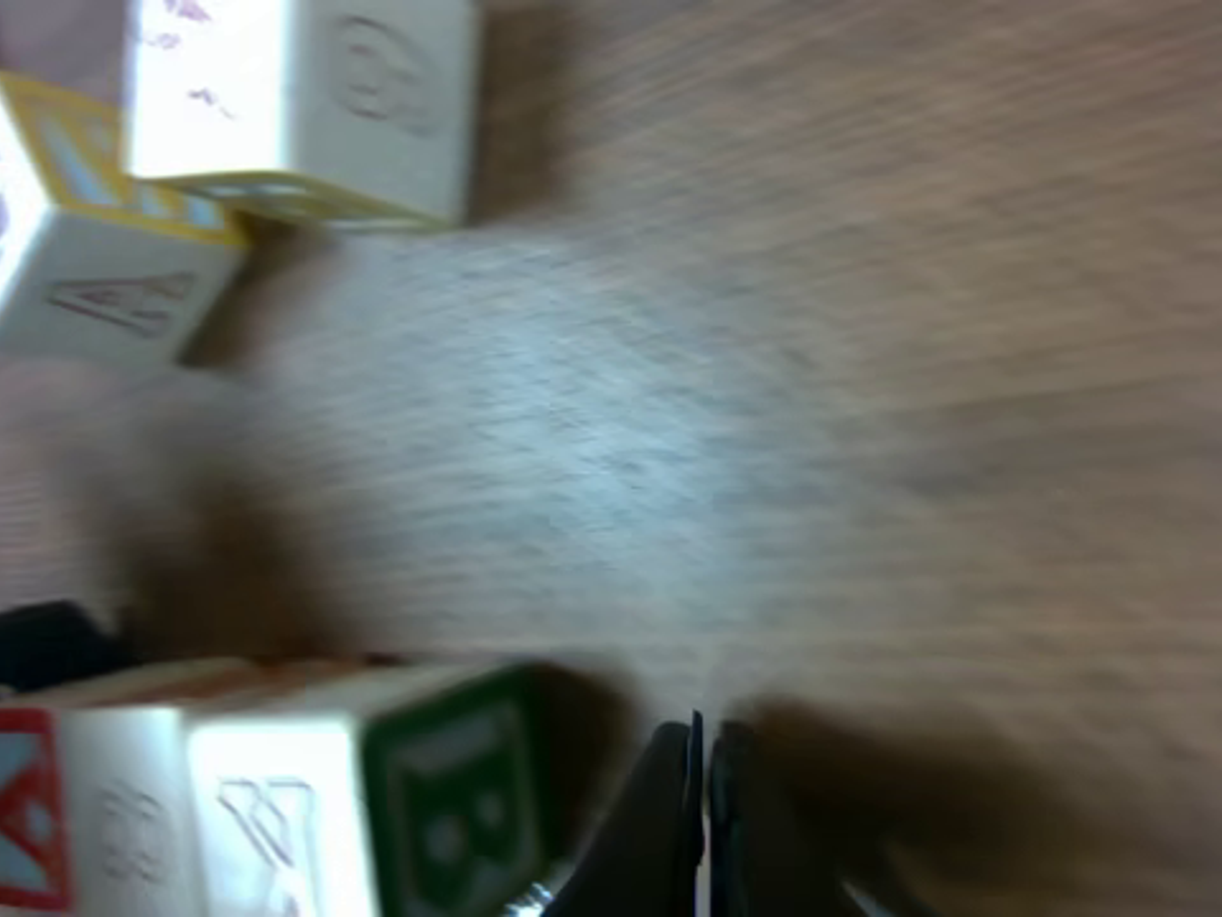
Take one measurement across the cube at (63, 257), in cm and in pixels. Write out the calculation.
Actual size ~ 3.3 cm
Edges: (18, 349), (116, 153)
Size in the image = sqrt((116 - 18)**2 + (349 - 153)**2) = 219 px
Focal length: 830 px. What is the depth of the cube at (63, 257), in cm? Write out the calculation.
Distance = focal length * actual size / size in the image = 830 * 3.3 / 219 = 12.5 cm
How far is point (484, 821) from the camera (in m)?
0.097
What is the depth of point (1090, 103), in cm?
7.8
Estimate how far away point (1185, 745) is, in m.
0.075
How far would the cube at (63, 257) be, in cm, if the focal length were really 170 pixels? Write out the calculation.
Distance = focal length * actual size / size in the image = 170 * 3.3 / 219 = 2.6 cm
